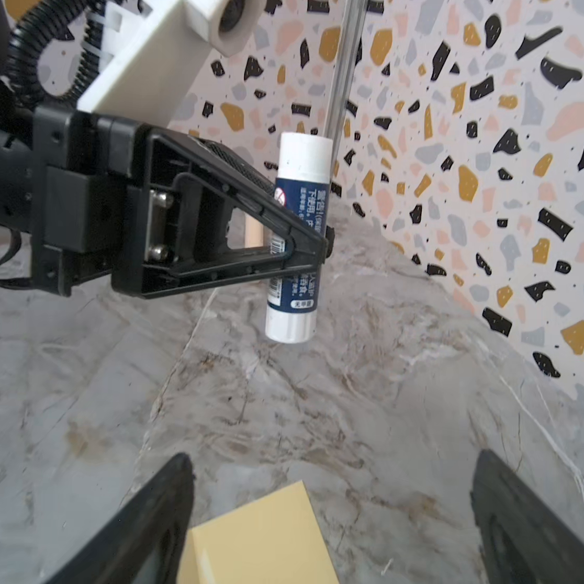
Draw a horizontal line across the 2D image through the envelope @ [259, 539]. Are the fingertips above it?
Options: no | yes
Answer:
yes
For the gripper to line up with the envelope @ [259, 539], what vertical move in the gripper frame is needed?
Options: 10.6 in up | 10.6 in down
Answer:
10.6 in down
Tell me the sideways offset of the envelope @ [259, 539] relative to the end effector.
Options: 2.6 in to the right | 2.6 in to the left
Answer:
2.6 in to the left
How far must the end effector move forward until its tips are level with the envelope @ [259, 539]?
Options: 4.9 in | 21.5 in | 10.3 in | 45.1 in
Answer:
4.9 in
